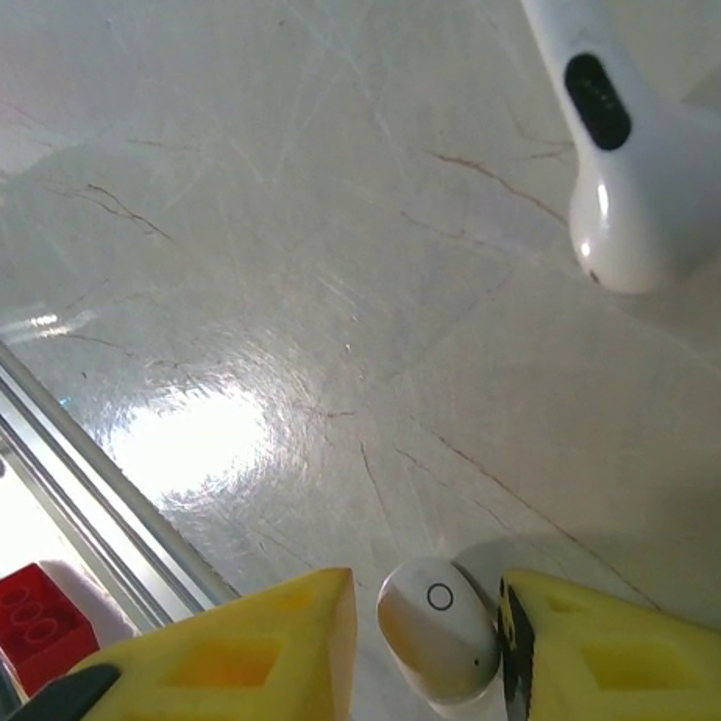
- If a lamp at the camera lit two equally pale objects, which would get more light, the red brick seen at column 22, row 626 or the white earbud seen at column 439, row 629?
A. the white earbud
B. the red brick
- A.
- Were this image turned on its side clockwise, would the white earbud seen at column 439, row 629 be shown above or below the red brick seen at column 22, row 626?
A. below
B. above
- A.
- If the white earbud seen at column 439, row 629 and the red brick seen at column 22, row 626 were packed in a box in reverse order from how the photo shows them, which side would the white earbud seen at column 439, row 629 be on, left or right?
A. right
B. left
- B.
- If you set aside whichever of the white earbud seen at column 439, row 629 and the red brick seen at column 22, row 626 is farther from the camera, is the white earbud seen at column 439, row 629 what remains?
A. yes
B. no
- A.
